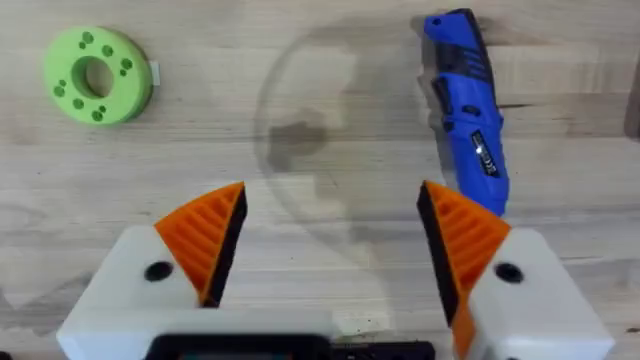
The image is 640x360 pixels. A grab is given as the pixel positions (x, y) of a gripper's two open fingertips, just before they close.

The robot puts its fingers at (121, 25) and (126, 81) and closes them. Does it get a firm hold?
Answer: No

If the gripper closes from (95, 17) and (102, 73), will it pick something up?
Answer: Yes

